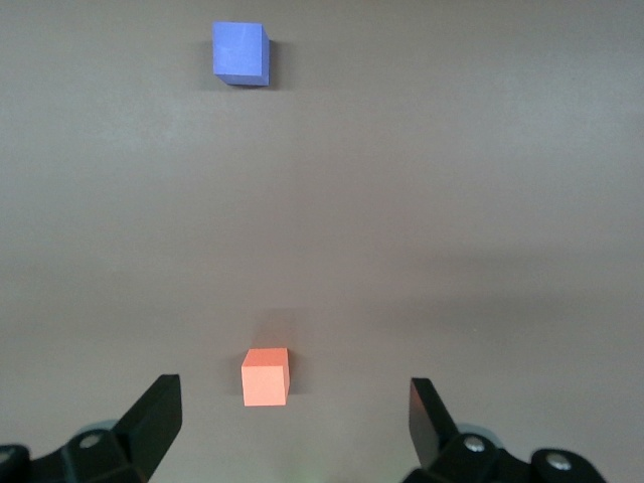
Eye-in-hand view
real distance the surface at (x=443, y=37) to the surface at (x=215, y=110):
32.7 centimetres
the surface at (x=218, y=397) distance to camera:
63.4 centimetres
camera-to-surface at (x=233, y=225) distance:
57.6 centimetres
the surface at (x=607, y=193) camera distance:
56.6 centimetres
the surface at (x=104, y=415) depth (from camera):
64.0 centimetres
